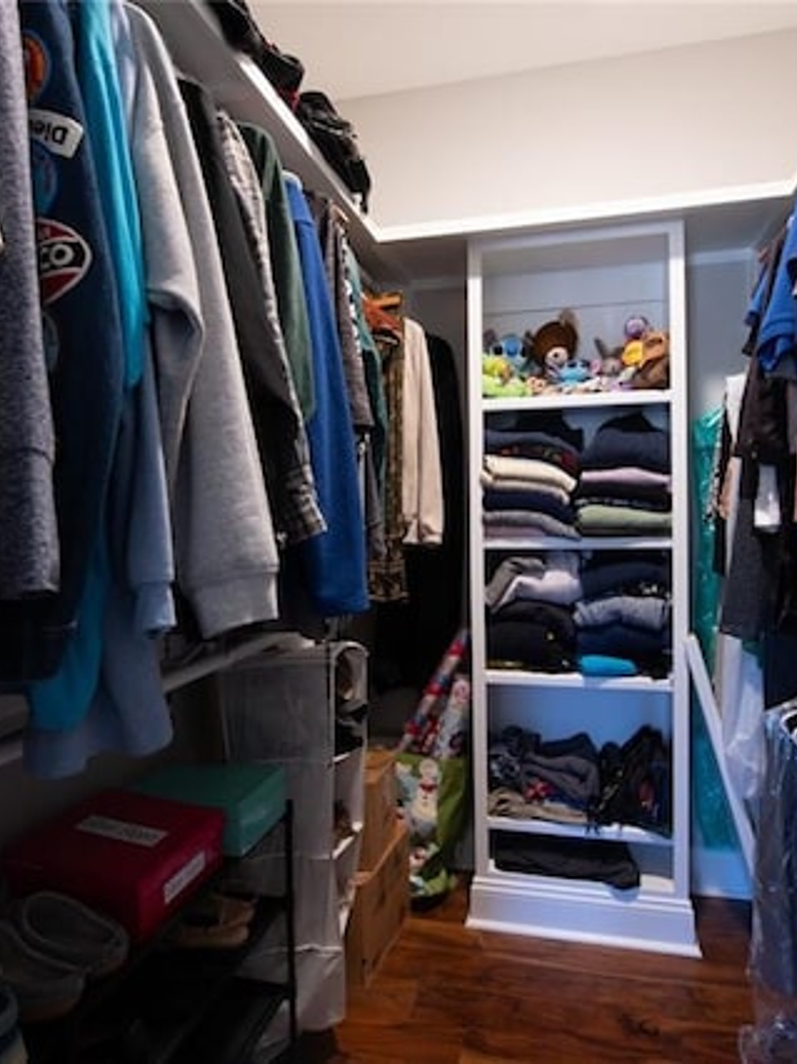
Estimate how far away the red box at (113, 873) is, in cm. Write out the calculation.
Opposite edges: (4, 859), (223, 858)
True size across the view ~ 34.5 cm
Size in the image = sqrt((223 - 4)**2 + (859 - 858)**2) = 219 px
Focal length ~ 620 px
Distance = focal length * true size / size in the image = 620 * 34.5 / 219 = 97.7 cm
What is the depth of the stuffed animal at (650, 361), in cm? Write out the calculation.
Opposite edges: (652, 331), (652, 389)
True size across the view ~ 15.7 cm
Size in the image = 389 - 331 = 58 px
Distance = focal length * true size / size in the image = 620 * 15.7 / 58 = 167.8 cm
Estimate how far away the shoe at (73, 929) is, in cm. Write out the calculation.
Opposite edges: (18, 906), (126, 960)
True size across the view ~ 17.2 cm
Size in the image = sqrt((126 - 18)**2 + (960 - 906)**2) = 121 px
Distance = focal length * true size / size in the image = 620 * 17.2 / 121 = 88.1 cm
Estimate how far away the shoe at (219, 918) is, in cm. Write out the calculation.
Opposite edges: (175, 922), (252, 922)
True size across the view ~ 14.1 cm
Size in the image = 252 - 175 = 77 px
Distance = focal length * true size / size in the image = 620 * 14.1 / 77 = 113.5 cm
